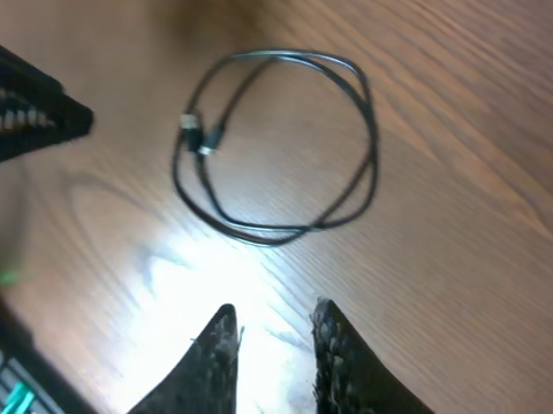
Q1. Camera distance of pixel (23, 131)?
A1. That's 18.4 cm.

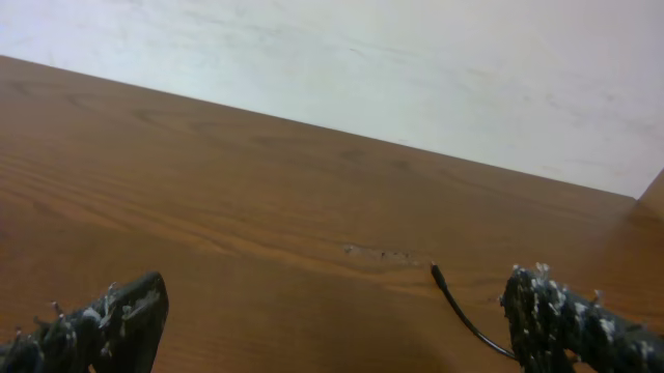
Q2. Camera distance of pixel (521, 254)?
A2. That's 40.9 cm.

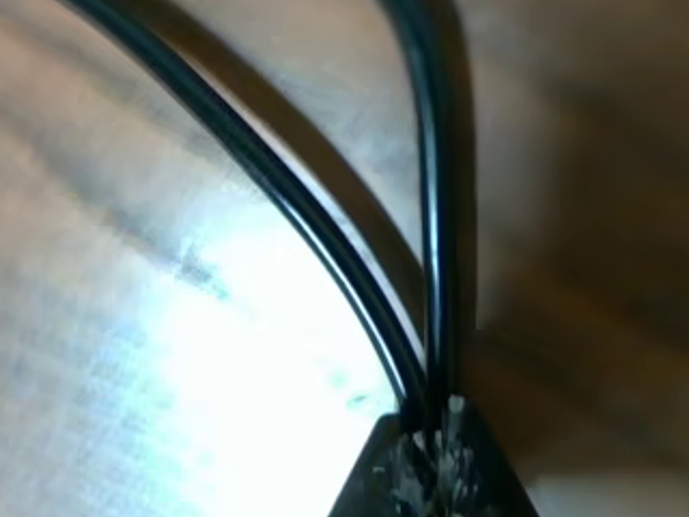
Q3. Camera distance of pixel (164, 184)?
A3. That's 9.7 cm.

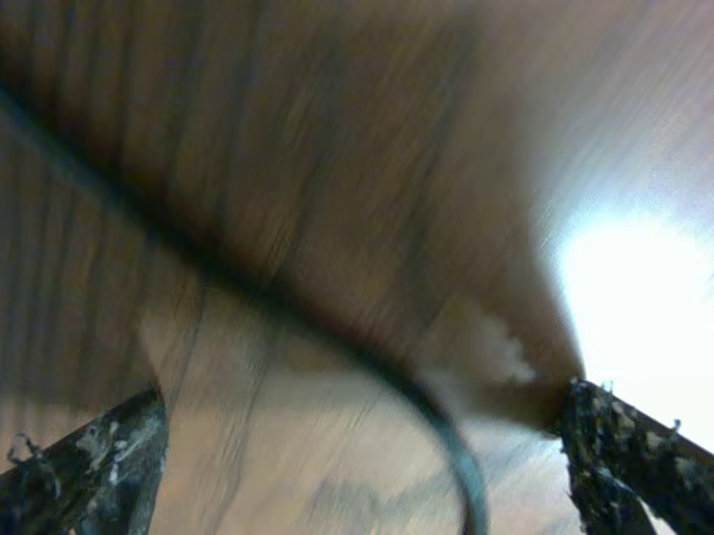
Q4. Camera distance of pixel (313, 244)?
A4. That's 7.9 cm.

